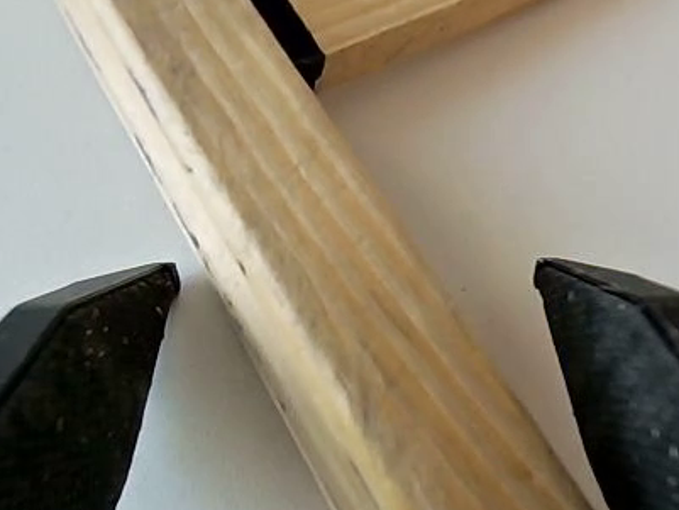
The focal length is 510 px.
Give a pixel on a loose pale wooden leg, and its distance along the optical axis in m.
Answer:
(293, 261), 0.080 m

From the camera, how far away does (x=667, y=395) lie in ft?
0.199

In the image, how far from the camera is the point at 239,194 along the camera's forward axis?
8.2cm

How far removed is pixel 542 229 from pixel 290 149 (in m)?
0.064

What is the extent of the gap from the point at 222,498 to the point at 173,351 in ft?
0.089

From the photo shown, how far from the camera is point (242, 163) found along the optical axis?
8.4 centimetres

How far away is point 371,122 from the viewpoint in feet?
0.383

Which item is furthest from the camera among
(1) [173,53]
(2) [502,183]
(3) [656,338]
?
(2) [502,183]

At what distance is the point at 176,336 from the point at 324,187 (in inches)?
1.64

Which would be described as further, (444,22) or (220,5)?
(444,22)

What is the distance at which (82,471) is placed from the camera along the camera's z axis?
7.0cm

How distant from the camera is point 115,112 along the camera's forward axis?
0.346ft

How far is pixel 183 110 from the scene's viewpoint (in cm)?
8.5

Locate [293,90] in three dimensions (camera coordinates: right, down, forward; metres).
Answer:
(-0.008, -0.029, 0.089)

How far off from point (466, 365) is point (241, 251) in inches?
1.49

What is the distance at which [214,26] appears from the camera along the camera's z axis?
90 millimetres

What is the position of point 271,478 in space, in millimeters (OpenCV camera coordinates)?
(-12, 39, 91)
